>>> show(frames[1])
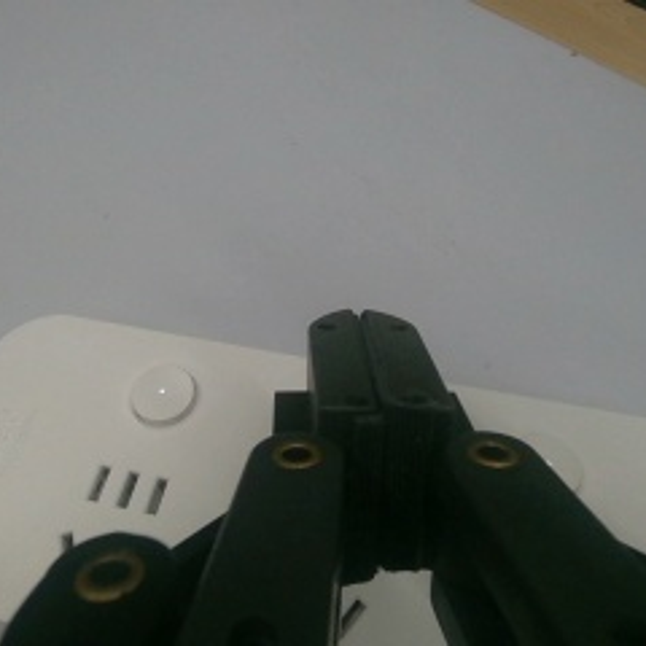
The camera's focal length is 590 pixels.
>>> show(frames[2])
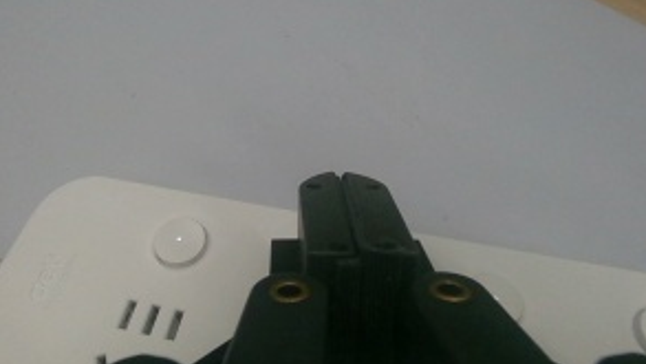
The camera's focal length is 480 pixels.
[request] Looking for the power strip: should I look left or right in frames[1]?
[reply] left
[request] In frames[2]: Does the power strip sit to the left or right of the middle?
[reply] left
